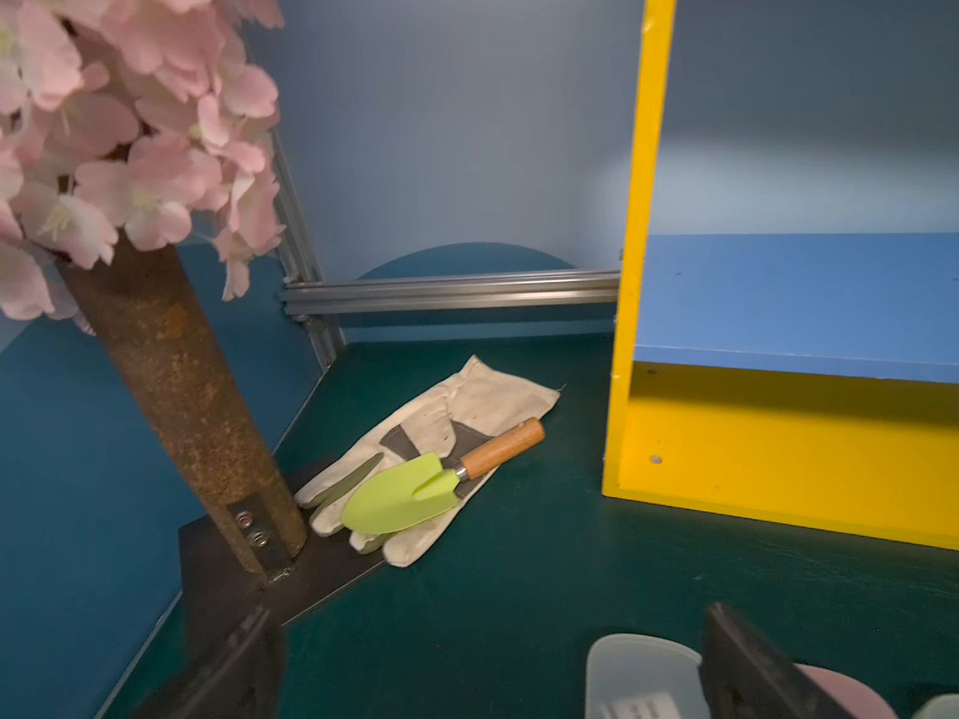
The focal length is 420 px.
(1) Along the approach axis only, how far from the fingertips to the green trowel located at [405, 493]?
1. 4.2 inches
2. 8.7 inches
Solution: 2
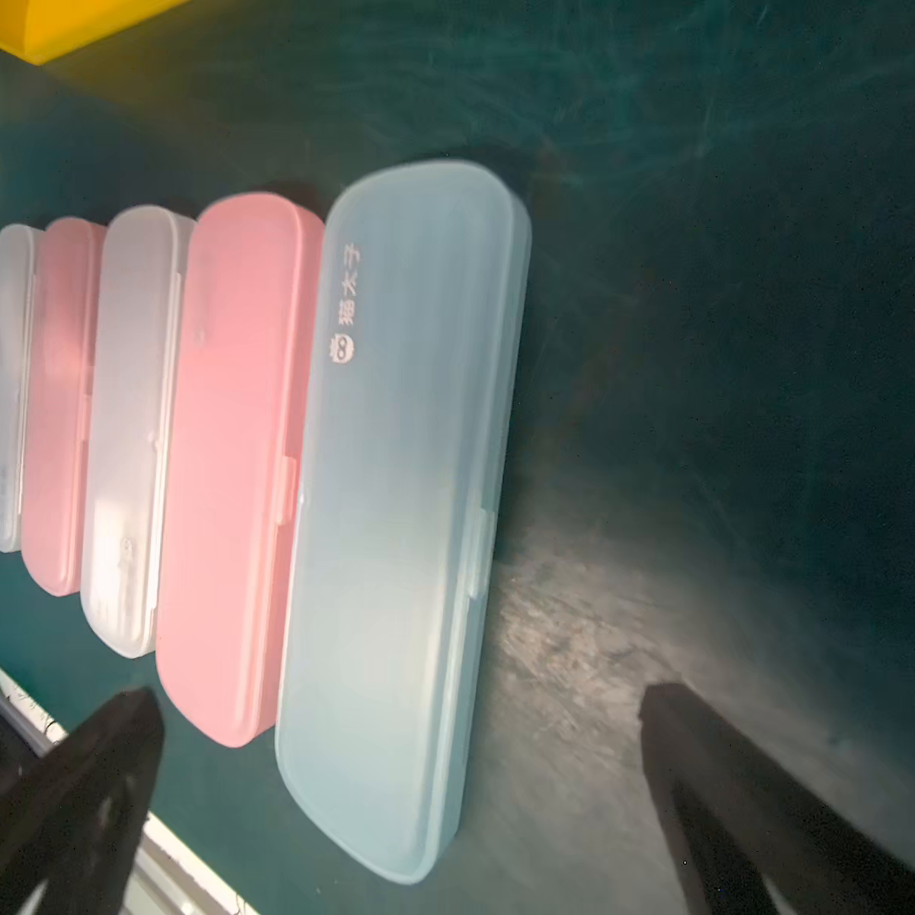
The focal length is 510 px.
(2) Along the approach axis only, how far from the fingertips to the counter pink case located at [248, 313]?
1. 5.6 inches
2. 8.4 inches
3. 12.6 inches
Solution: 1
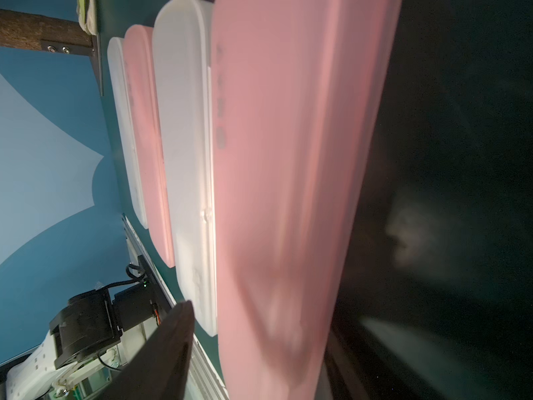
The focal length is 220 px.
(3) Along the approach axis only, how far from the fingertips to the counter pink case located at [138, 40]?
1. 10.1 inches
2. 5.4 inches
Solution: 2
